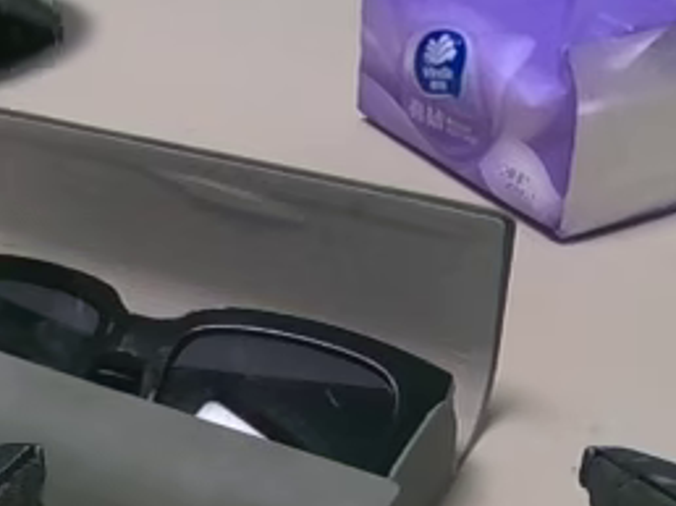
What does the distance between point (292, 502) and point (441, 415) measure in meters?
0.042

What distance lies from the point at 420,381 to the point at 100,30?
34.4 centimetres

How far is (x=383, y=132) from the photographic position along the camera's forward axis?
406 mm

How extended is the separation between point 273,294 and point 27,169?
7.6 centimetres

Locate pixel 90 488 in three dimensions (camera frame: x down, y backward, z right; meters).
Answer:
(0.046, -0.199, -0.049)

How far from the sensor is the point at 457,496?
0.225 metres

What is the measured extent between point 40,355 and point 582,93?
6.96 inches

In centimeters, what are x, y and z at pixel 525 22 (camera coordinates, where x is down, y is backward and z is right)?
(-7.1, -34.5, 5.7)

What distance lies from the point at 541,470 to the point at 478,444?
15mm

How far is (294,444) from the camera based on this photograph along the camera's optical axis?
0.666 ft

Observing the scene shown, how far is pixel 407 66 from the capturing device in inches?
14.74

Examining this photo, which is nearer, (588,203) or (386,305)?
(386,305)

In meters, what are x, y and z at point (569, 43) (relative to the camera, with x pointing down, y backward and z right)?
(-0.059, -0.319, 0.065)

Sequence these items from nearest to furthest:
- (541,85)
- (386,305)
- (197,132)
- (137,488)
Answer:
(137,488)
(386,305)
(541,85)
(197,132)

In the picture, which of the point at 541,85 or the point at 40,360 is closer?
the point at 40,360

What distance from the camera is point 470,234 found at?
0.235 meters

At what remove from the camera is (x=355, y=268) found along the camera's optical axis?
255 mm

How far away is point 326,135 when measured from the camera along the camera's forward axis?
0.401 m

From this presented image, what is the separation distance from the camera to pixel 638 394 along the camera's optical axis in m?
0.263

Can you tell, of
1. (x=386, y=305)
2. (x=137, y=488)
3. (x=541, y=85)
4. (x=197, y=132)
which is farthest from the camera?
(x=197, y=132)

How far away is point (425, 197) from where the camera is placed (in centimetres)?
23.6

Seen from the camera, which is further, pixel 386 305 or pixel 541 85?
pixel 541 85

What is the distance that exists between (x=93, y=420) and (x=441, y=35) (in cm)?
20.5
